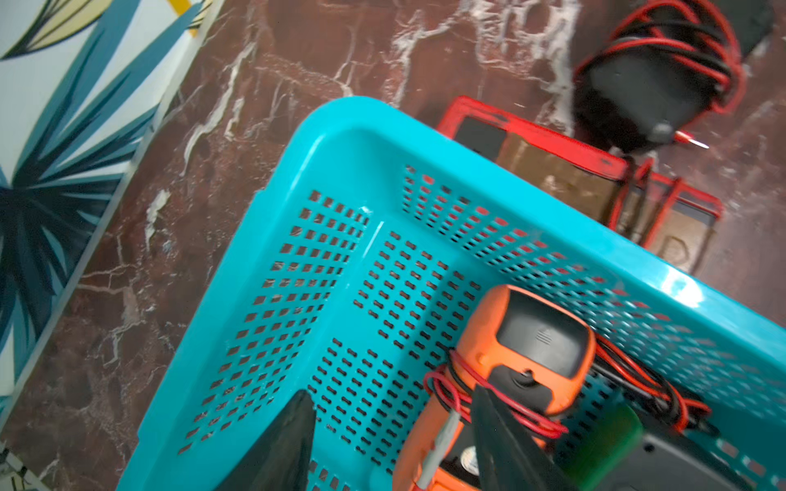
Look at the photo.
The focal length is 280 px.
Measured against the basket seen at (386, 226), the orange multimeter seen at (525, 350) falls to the right in the image.
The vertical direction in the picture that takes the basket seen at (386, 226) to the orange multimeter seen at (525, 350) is down.
